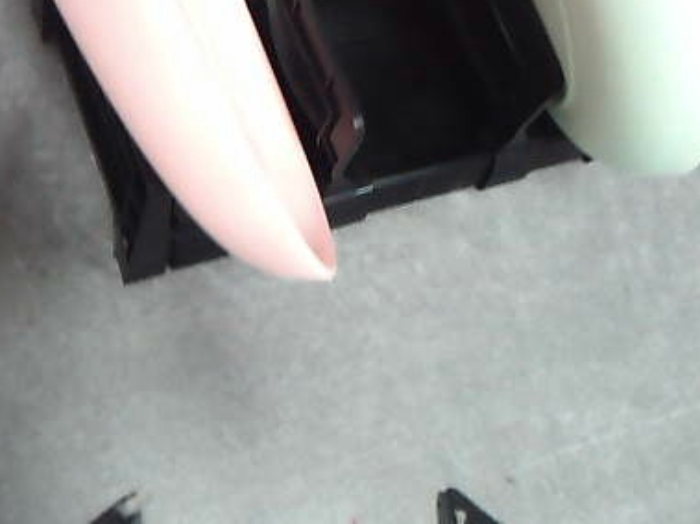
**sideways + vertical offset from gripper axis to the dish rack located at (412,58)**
5.2 cm to the right and 4.9 cm up, roughly.

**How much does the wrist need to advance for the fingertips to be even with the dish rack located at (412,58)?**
Around 28.7 cm forward.

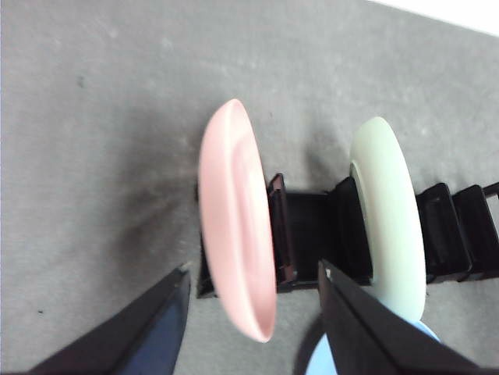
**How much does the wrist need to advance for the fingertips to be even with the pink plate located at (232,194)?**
Around 10.9 cm forward.

